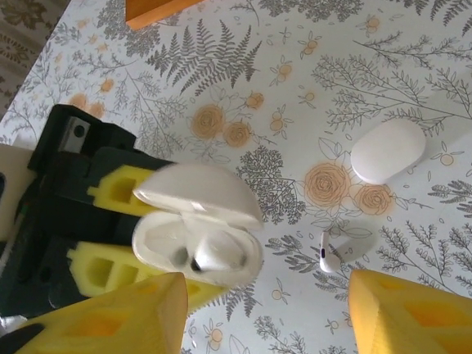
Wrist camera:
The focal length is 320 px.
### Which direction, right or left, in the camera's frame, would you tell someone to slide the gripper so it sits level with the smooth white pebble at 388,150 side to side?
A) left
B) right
B

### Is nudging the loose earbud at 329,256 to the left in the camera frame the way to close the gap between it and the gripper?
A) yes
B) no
A

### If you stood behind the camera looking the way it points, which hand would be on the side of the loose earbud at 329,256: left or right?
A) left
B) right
B

